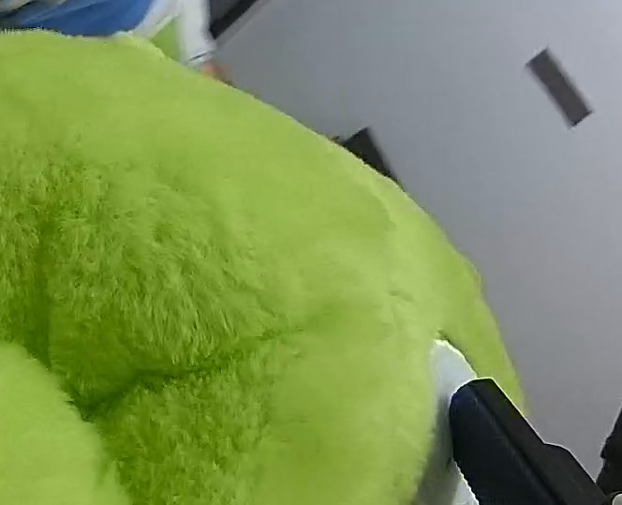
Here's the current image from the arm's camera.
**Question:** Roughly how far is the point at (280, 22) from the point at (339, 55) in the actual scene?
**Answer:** ~257 millimetres

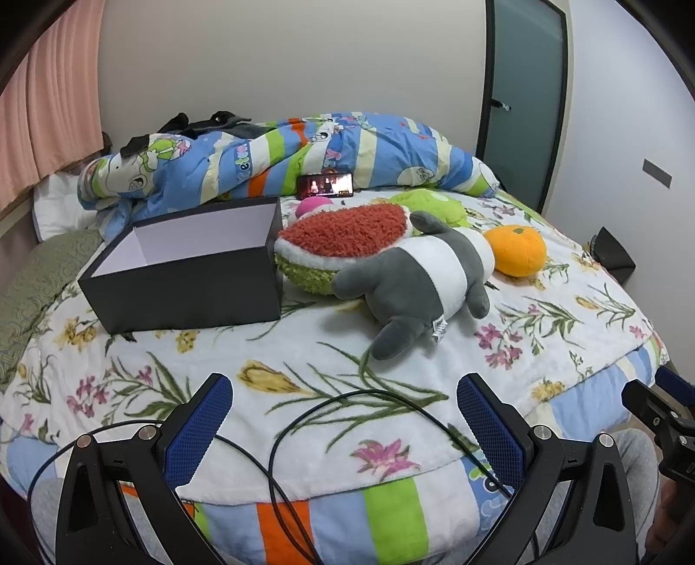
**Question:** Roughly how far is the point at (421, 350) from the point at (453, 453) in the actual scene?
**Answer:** ~136 millimetres

